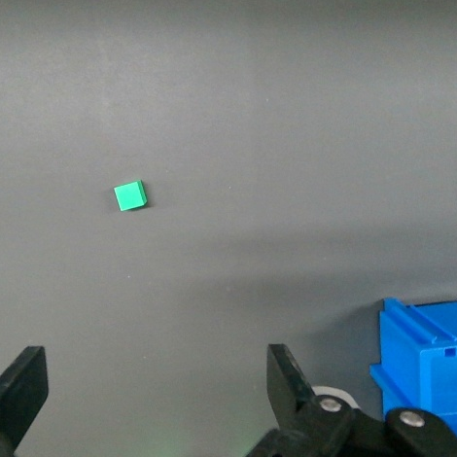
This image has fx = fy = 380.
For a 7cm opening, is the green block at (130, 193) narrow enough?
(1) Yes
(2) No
(1) Yes
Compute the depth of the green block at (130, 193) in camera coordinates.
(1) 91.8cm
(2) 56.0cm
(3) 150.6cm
(2) 56.0cm
